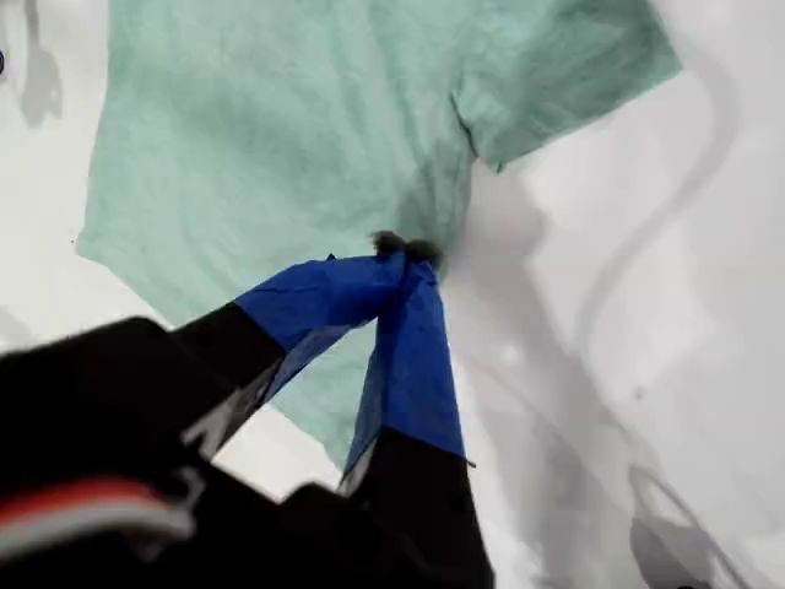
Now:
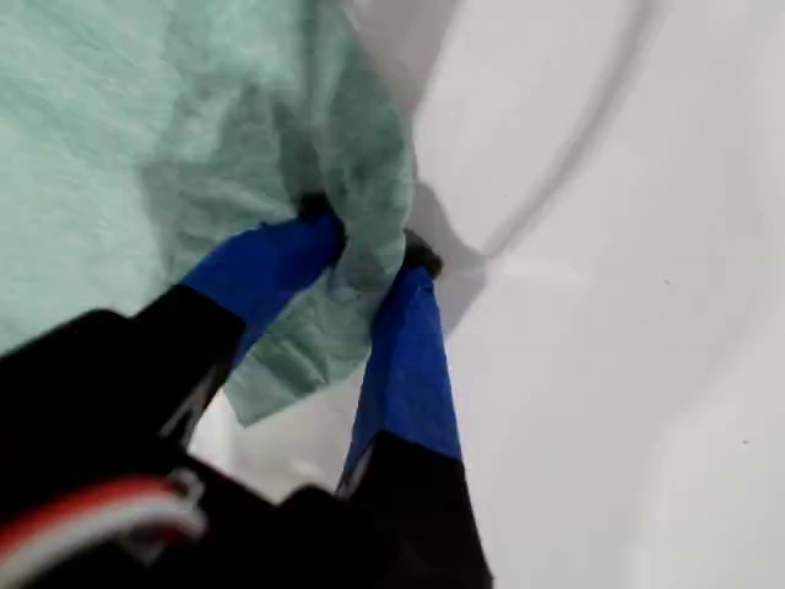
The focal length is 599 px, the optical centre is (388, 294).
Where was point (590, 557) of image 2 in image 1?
out of view
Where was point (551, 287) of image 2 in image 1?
out of view
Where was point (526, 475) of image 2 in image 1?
out of view
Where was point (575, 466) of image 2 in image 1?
out of view
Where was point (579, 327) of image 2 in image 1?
out of view
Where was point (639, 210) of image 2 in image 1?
out of view
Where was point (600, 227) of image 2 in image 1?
out of view
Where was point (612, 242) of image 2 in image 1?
out of view
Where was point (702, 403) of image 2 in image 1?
out of view
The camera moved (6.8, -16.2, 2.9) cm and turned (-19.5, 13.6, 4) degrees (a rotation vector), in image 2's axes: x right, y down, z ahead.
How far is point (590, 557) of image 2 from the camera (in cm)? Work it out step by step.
Match in image 1: out of view, so can't triangulate
Depth ≈ 25.3 cm
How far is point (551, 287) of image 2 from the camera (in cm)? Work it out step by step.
Match in image 1: out of view, so can't triangulate
Depth ≈ 19.5 cm
